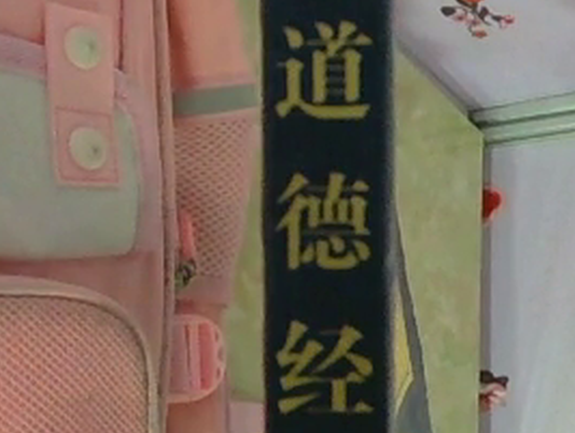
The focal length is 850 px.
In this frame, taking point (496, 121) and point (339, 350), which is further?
point (496, 121)

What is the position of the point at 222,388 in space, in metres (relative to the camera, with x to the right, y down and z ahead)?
(-0.026, 0.070, 0.353)

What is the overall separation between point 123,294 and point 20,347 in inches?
2.29

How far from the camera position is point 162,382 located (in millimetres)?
307

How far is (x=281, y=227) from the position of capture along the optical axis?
55 mm

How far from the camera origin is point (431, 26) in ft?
2.15

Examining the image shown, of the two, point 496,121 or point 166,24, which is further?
point 496,121

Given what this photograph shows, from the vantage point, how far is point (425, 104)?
67.3 centimetres

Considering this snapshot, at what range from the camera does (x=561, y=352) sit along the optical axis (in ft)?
2.40

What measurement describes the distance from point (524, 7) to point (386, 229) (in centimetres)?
61.2

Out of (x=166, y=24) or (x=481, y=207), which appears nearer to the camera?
(x=166, y=24)

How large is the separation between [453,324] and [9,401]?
0.49 m

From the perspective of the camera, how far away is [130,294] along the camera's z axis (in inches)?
11.45

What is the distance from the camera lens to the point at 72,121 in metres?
0.27

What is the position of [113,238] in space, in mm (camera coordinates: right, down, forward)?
(-57, 7, 279)

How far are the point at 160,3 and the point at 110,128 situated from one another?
0.07 metres

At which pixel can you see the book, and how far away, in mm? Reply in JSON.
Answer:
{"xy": [326, 78], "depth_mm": 54}

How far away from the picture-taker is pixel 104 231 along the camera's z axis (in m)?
0.28
